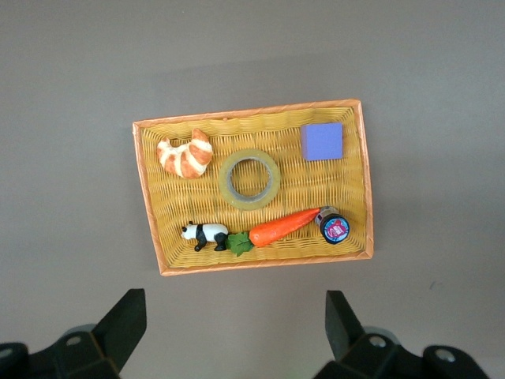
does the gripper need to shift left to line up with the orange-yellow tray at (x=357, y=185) No.
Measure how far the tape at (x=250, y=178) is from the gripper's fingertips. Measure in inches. 17.4 inches.
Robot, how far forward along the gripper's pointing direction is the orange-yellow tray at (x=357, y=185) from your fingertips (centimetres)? 39.1 centimetres.
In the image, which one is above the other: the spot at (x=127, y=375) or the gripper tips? The gripper tips.
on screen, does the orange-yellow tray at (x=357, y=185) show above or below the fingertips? Above.
